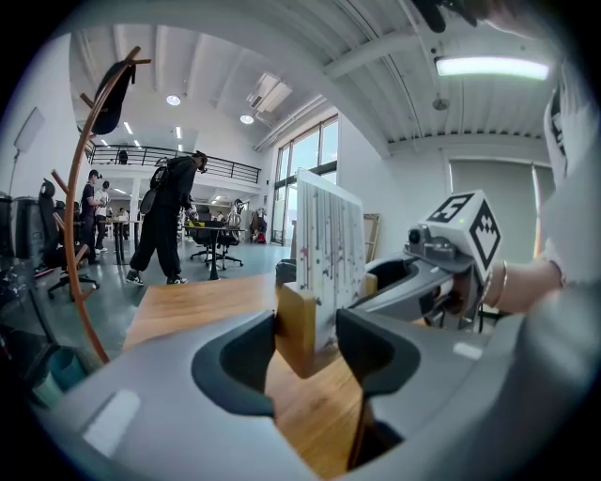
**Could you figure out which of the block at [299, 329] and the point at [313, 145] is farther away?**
The point at [313, 145]

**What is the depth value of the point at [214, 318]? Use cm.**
About 39 centimetres

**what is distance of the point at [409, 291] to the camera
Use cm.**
About 9 centimetres

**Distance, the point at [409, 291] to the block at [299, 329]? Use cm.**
About 9 centimetres

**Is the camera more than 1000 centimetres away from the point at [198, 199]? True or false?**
False

